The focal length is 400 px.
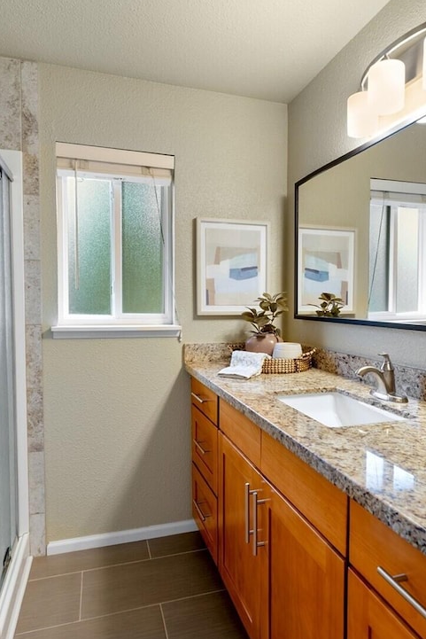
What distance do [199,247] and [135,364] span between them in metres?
0.71

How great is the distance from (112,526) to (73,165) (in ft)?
6.13

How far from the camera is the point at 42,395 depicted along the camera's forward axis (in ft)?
6.79

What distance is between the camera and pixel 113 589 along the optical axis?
1.87 metres

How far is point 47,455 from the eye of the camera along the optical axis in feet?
6.89

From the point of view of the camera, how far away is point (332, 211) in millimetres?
1859

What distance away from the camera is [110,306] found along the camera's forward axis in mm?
2208

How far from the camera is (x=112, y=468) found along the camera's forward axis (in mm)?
2184

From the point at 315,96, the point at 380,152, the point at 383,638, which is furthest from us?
the point at 315,96

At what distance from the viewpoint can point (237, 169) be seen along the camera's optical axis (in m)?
2.22

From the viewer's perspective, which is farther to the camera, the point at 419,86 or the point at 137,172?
the point at 137,172

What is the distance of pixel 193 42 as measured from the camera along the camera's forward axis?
5.62 ft

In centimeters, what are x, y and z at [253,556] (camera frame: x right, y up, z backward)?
(14, -77, -137)

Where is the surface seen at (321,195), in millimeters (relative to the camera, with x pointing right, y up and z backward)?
(544, 619, -1927)

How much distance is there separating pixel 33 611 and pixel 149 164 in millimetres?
2070

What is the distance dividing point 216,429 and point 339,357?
2.13ft

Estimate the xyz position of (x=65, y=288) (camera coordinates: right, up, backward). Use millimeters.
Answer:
(-762, 167, -2123)

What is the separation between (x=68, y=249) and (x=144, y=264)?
0.39m

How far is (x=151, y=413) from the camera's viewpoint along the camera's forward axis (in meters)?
2.21

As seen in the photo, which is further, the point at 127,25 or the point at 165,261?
the point at 165,261

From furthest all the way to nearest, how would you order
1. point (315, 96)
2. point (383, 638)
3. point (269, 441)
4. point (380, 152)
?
point (315, 96)
point (380, 152)
point (269, 441)
point (383, 638)

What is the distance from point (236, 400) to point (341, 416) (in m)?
0.44
